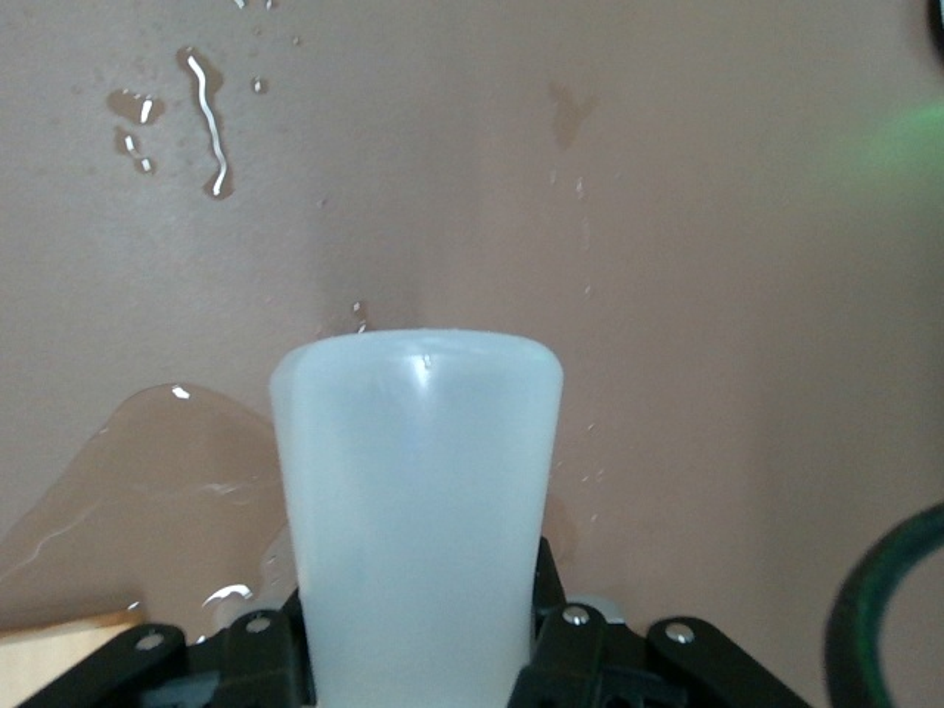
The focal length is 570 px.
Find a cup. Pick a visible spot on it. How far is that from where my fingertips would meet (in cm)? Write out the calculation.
Where the fingertips would meet: at (437, 564), depth ≈ 16.4 cm
Cup: at (415, 434), depth ≈ 10.3 cm
Ahead = object depth - fingertip depth = 10.3 - 16.4 = -6.1 cm
Right of the fingertips ≈ 0.0 cm
Down from the fingertips ≈ -4.6 cm
Distance = sqrt(ahead^2 + right^2 + down^2) = sqrt((-6.1)^2 + 0.0^2 + (-4.6)^2) = 7.6 cm
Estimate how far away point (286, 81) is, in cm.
28.8
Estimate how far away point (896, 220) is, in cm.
42.8
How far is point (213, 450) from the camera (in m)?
0.277
